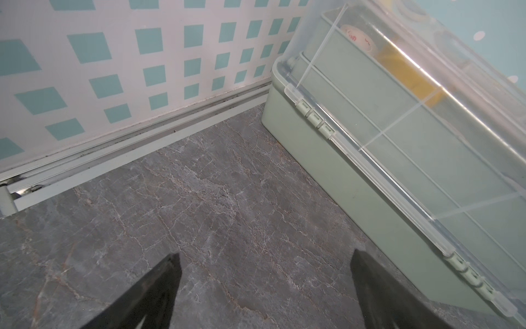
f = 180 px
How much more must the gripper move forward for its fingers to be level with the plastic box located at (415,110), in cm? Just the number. 11.2
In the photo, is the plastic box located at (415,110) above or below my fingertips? above
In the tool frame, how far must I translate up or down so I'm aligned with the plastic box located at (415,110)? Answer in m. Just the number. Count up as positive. 0.049
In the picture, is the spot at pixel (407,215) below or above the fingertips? above
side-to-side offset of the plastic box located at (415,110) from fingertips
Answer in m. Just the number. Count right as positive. 0.142
